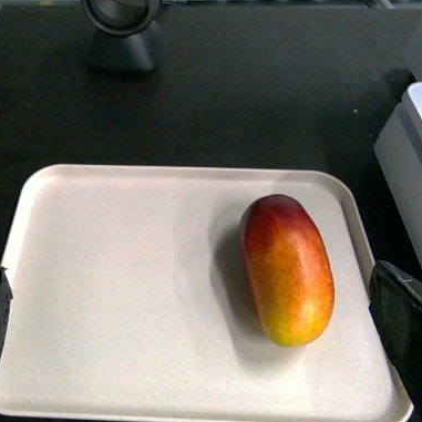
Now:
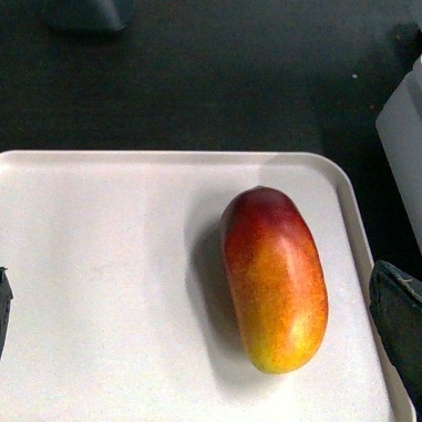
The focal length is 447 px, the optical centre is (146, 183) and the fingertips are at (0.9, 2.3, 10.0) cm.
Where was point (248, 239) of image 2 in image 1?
[265, 233]
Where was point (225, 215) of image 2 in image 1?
[244, 216]
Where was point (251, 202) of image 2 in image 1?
[267, 204]
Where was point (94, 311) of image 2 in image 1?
[129, 298]
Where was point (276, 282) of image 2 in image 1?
[289, 266]
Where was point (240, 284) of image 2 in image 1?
[258, 269]
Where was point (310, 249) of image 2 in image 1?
[318, 241]
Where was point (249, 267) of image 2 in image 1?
[265, 255]
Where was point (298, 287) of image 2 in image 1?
[308, 270]
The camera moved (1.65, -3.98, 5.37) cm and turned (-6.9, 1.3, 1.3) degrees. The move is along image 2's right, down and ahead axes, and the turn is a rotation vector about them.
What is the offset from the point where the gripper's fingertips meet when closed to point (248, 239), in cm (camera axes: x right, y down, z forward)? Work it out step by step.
In image 1: (265, 233)
Lens distortion: small
Corrected for the turn = (265, 233) rotated by (6.9, -1.3, -1.3) degrees = (254, 176)
Shift in y = 176 − 239 = -63 px
Pixels from centre = 176 − 183 = -7 px
Depth = (focal length × move down − pixels from centre × move ahead) / shift = (447 × (-3.98) − (-7) × 5.37) / (-63) = (-1779.06 − (-37.59)) / (-63) = -1741.47 / (-63) = 27.6 cm
Right of the camera = (x − centre x) × depth / focal length = (248 − 146) × 27.6 / 447 = 6.3 cm
Down from the camera = (y − centre y) × depth / focal length = (239 − 183) × 27.6 / 447 = 3.5 cm
From the fingertips = (right, down, depth) − fingertips = (6.3, 3.5, 27.6) − (0.9, 2.3, 10.0) = (5.4, 1.2, 17.6) cm
Between the fingers? no
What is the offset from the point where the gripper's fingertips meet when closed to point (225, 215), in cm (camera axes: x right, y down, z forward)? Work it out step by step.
In image 1: (244, 216)
Lens distortion: small
Corrected for the turn = (244, 216) rotated by (6.9, -1.3, -1.3) degrees = (233, 160)
Shift in y = 160 − 215 = -55 px
Pixels from centre = 160 − 183 = -23 px
Depth = (focal length × move down − pixels from centre × move ahead) / shift = (447 × (-3.98) − (-23) × 5.37) / (-55) = (-1779.06 − (-123.51)) / (-55) = -1655.55 / (-55) = 30.1 cm
Right of the camera = (x − centre x) × depth / focal length = (225 − 146) × 30.1 / 447 = 5.3 cm
Down from the camera = (y − centre y) × depth / focal length = (215 − 183) × 30.1 / 447 = 2.2 cm
From the fingertips = (right, down, depth) − fingertips = (5.3, 2.2, 30.1) − (0.9, 2.3, 10.0) = (4.4, -0.1, 20.1) cm
Between the fingers? no
